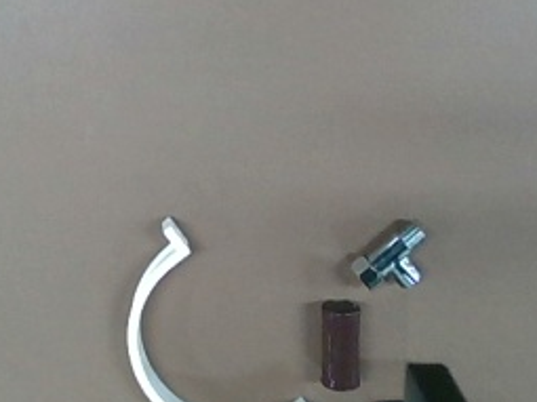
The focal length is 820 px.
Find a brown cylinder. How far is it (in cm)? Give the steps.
Pixel: (337, 312)
Edges: (340, 299), (340, 390)
Size in the image = 390 − 299 = 91 px
Real size ≈ 6.8 cm
Depth = focal length × real size ÷ size in the image = 820 × 6.8 ÷ 91 = 61.3 cm
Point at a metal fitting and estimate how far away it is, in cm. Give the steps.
Pixel: (384, 259)
Edges: (369, 288), (424, 233)
Size in the image = √((424 − 369)² + (288 − 233)²) = 78 px
Real size ≈ 5.8 cm
Depth = focal length × real size ÷ size in the image = 820 × 5.8 ÷ 78 = 61.0 cm
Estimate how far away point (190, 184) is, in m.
0.614
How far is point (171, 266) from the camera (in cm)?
61.8
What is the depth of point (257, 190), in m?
0.615
